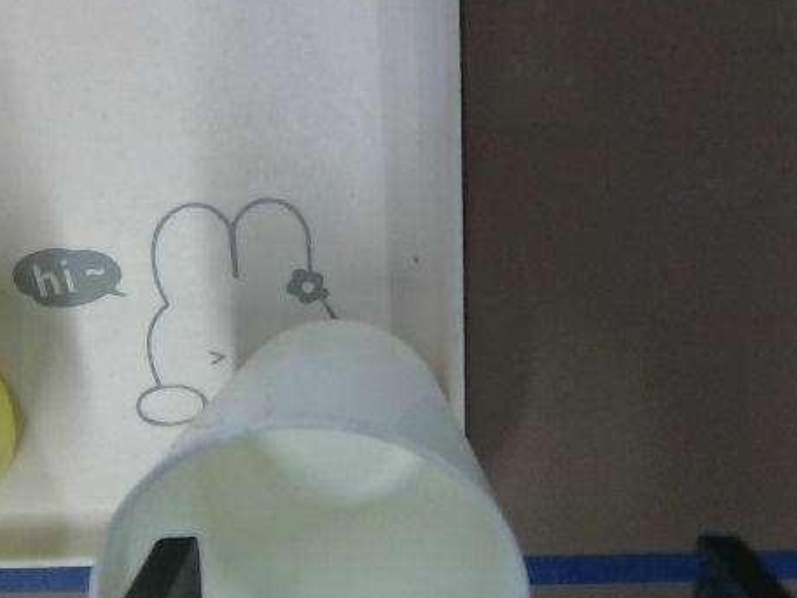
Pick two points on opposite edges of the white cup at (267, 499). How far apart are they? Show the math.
True span ≈ 6.5 cm
Opposite edges: (124, 499), (493, 499)
Apparent span = 493 - 124 = 369 px
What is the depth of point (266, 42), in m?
0.20
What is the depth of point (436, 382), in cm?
20.6
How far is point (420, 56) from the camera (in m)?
0.20
